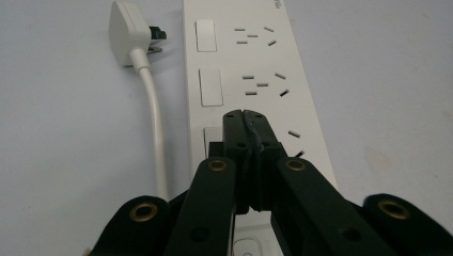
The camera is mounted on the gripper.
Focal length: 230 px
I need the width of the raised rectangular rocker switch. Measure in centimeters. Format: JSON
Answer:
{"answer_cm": 1.3}
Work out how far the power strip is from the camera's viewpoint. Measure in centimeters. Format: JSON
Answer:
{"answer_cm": 16.4}
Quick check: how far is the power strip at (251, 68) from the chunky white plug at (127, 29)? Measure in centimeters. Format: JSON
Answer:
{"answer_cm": 8.7}
